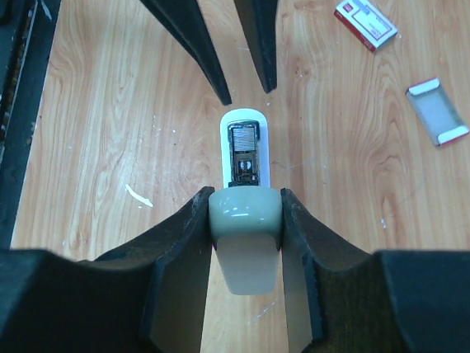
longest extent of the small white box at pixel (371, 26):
7.0 centimetres
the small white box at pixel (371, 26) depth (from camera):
36.6 centimetres
